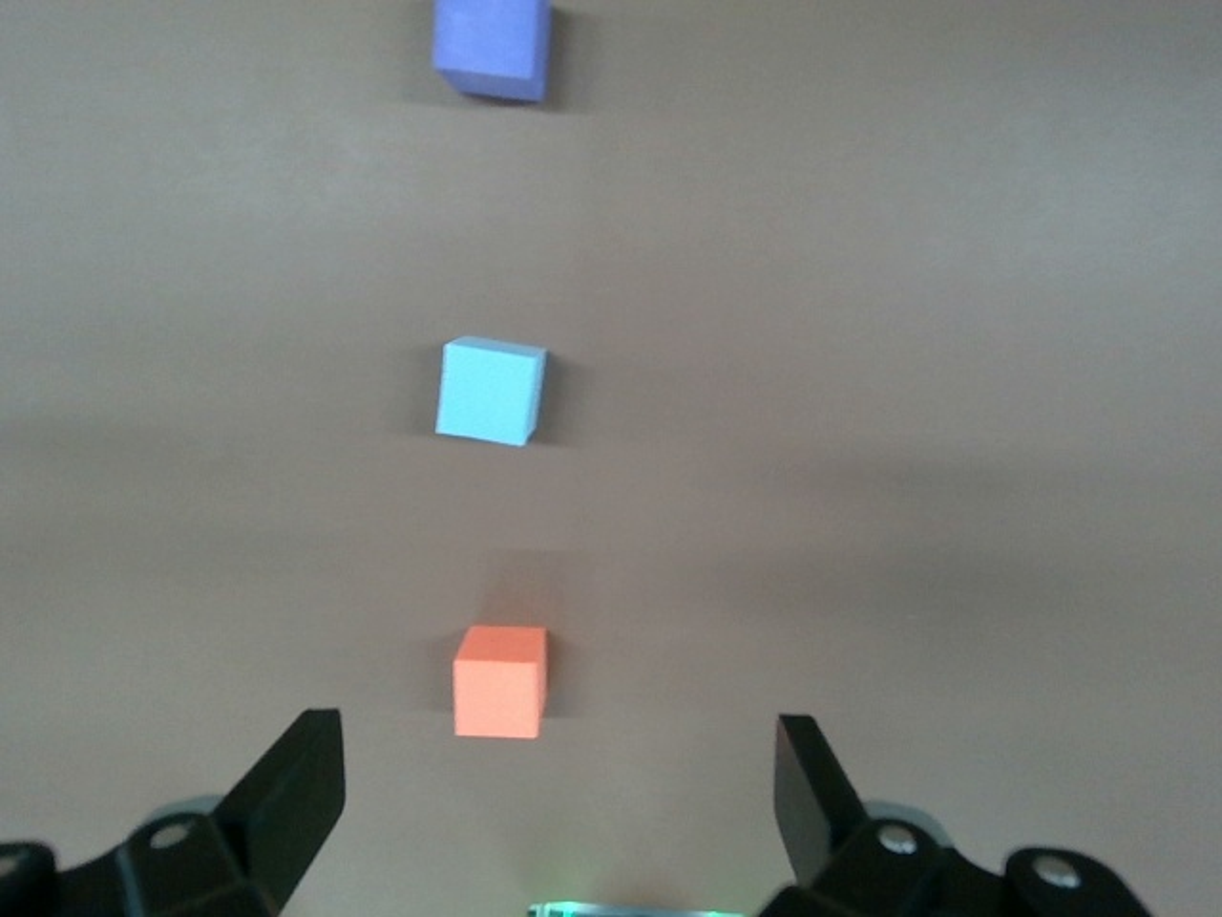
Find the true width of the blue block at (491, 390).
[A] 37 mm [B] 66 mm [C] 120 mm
B
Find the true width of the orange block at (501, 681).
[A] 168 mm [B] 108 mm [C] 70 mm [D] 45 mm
C
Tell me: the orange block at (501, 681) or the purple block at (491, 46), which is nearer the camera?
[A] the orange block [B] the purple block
B
